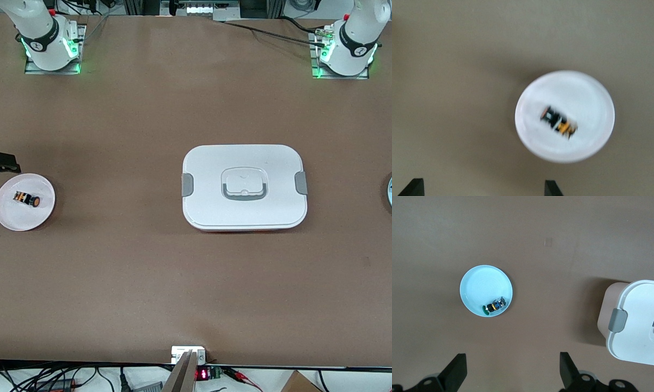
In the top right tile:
- Does aligning the hand with the orange switch located at (x=560, y=122) involve moving right?
a: Yes b: No
- a
- Along the gripper's pointing direction, how far is the fingertip plane from the orange switch located at (x=560, y=122)?
a: 44.2 cm b: 22.5 cm
- b
